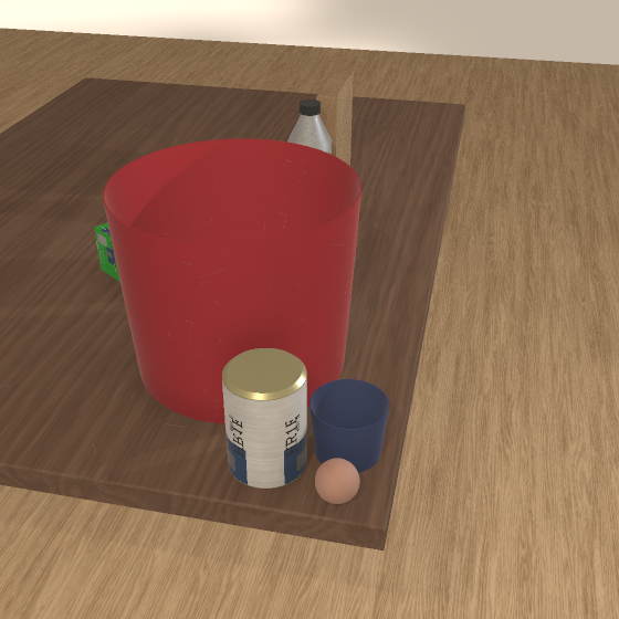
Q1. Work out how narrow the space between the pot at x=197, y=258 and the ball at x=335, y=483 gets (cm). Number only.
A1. 10.0

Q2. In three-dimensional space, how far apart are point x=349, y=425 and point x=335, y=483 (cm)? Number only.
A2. 11.3

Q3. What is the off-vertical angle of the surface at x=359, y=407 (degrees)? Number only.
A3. 5

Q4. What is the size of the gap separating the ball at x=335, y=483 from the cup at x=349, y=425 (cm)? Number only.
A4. 0.9

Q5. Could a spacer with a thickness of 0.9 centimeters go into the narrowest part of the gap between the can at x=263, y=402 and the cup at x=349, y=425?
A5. No

